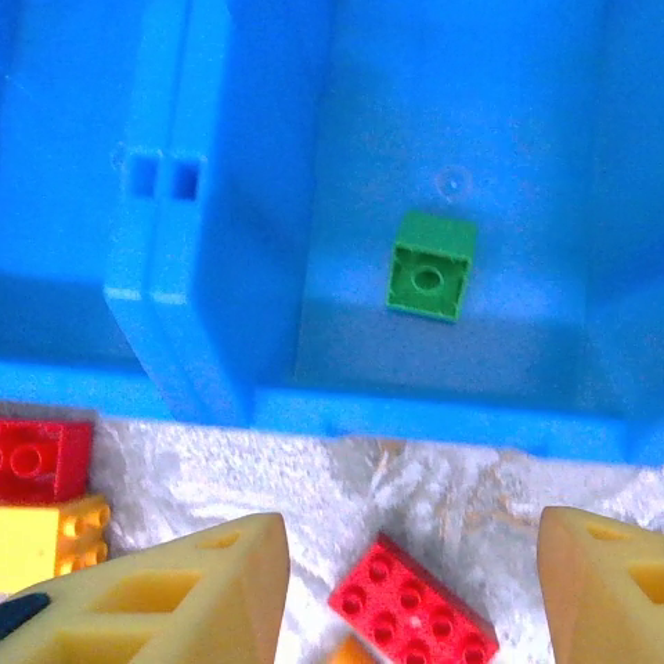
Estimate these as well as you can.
**Looking at this wrist camera image, in which direction, left or right, would the yellow-orange brick at 17,547 have to be shifted to sit in line with the gripper?
a) left
b) right**
b

**Which way does the blue bin at 195,173 need to move relative to the camera to reach the yellow-orange brick at 17,547, farther or closer?
a) farther
b) closer**
a

**Moving the green lego at 432,259 so it sits at the blue bin at 195,173: farther from the camera, or closer to the camera?
a) closer
b) farther**
a

**Relative to the gripper, is the blue bin at 195,173 positioned on the left or the right in this image?
a) right
b) left**
b

**Which horizontal direction in the frame leads the blue bin at 195,173 to the green lego at 432,259?
a) left
b) right**
b

**With the yellow-orange brick at 17,547 as the fixed target, is the green lego at 432,259 moved down or up in the image?
a) up
b) down**
b

**So the gripper's too close to the blue bin at 195,173 — which way should it move in the image, up or down?
a) up
b) down**
b

